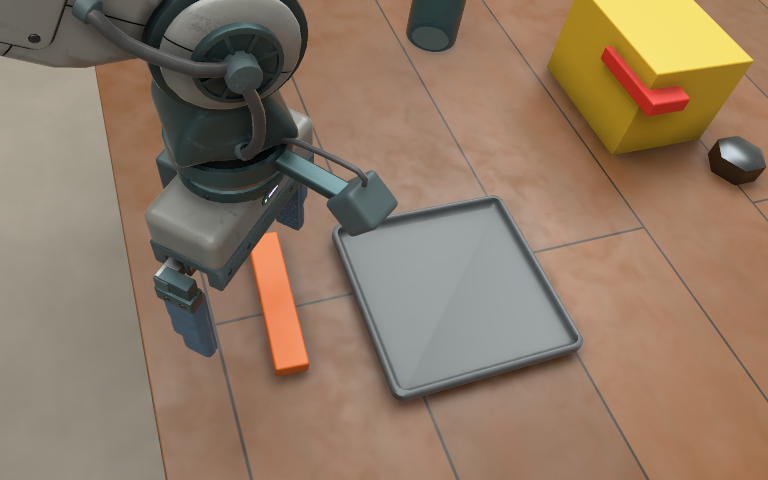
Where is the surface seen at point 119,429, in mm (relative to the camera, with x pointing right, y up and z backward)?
(-518, -371, -1336)

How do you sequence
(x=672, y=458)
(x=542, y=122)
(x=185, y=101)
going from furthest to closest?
(x=542, y=122) → (x=672, y=458) → (x=185, y=101)

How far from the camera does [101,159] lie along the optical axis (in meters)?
1.746

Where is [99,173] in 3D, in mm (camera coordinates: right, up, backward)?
(-716, 167, -1717)

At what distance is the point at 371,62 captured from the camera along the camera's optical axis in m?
0.769

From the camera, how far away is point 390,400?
522 millimetres

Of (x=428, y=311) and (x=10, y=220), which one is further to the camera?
(x=10, y=220)

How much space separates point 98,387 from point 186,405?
100.0cm

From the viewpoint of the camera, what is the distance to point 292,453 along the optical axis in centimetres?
48.7

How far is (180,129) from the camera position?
0.326 meters

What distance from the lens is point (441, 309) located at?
0.574m

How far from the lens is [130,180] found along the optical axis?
2.026ft

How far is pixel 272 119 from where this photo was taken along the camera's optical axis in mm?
337

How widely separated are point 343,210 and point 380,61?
46.6cm

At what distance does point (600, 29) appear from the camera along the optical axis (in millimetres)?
706

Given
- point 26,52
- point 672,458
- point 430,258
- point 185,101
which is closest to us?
point 26,52

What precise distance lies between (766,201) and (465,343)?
395mm

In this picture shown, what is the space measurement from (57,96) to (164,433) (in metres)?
1.647

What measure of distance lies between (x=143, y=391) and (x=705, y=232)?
1.122 metres

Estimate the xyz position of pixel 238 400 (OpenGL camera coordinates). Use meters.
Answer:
(-0.108, -0.119, -0.506)

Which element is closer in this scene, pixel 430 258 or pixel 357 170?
pixel 357 170

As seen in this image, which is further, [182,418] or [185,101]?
[182,418]

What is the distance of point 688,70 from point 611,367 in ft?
0.987
